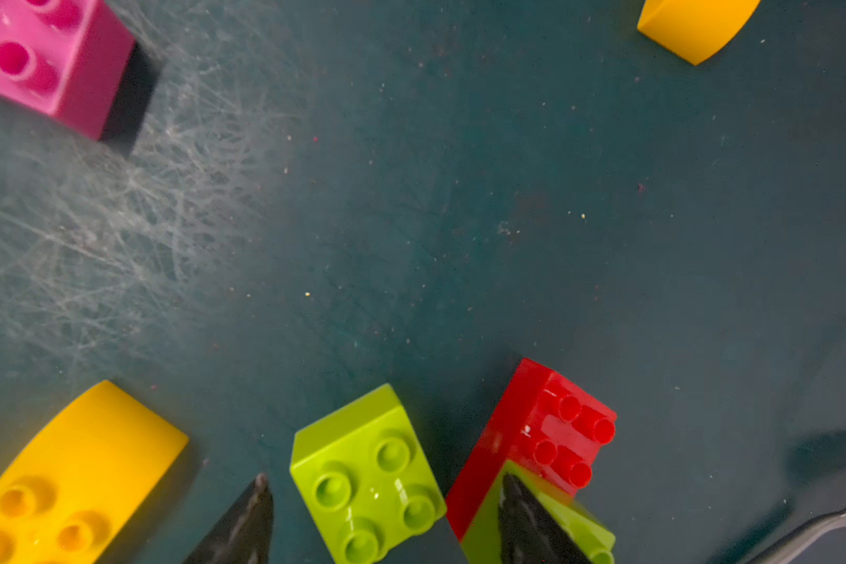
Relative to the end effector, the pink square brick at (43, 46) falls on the left.
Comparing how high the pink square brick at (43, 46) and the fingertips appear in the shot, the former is higher.
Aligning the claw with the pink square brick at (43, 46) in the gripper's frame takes 8.5 cm to the left and 10.1 cm up.
